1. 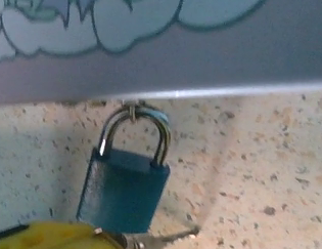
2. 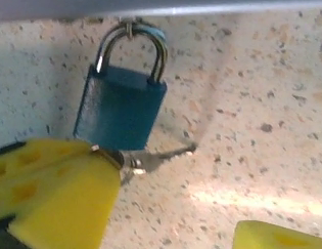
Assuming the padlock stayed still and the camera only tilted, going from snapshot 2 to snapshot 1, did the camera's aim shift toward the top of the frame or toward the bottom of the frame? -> toward the top of the frame
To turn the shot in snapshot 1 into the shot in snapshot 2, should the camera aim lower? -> yes
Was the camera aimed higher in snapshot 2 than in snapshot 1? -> no
